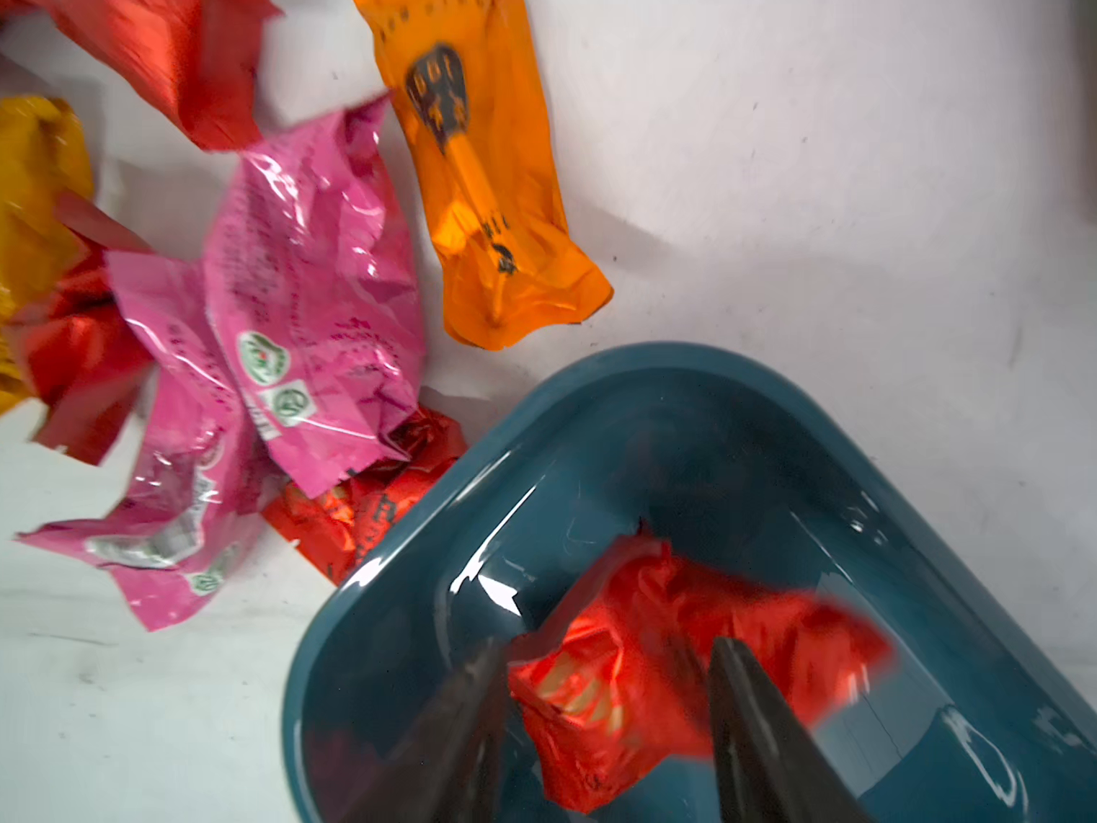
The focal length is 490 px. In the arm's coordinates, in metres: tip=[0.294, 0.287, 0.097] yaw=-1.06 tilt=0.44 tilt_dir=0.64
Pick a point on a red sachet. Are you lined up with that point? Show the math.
Red sachet: at (609, 671)
Where the gripper would land: (627, 538)
Offset right in the image ≈ -0.002 m
Offset up in the image ≈ -0.007 m
Image right, in the arm's axes = (cos(yaw), sin(yaw)) = (cos(-1.06), sin(-1.06)) = (0.489, -0.872)
Image up, in the arm's axes = (-sin(yaw), cos(yaw)) = (0.872, 0.489)
Move = offset right * image right + offset up * image up = -0.002 * (0.489, -0.872) + (-0.007) * (0.872, 0.489) = (-0.007, -0.002) m
Goal = tip + move = (0.294, 0.287) + (-0.007, -0.002) = (0.287, 0.285) m
Length of the move = sqrt((-0.007)^2 + (-0.002)^2) = 0.007 m
Lined up (within 0.02 m)? 0.007 < 0.02, so yes
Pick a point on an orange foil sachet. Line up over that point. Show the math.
Orange foil sachet: at (340, 524)
Where the gripper would land: (627, 538)
Offset right in the image ≈ -0.094 m
Offset up in the image ≈ 0.007 m
Image right, in the arm's axes = (cos(yaw), sin(yaw)) = (cos(-1.06), sin(-1.06)) = (0.489, -0.872)
Image up, in the arm's axes = (-sin(yaw), cos(yaw)) = (0.872, 0.489)
Move = offset right * image right + offset up * image up = -0.094 * (0.489, -0.872) + 0.007 * (0.872, 0.489) = (-0.040, 0.085) m
Goal = tip + move = (0.294, 0.287) + (-0.040, 0.085) = (0.254, 0.372) m
Length of the move = sqrt((-0.040)^2 + 0.085^2) = 0.094 m
Lined up already (within 0.02 m)? 0.094 >= 0.02, so no
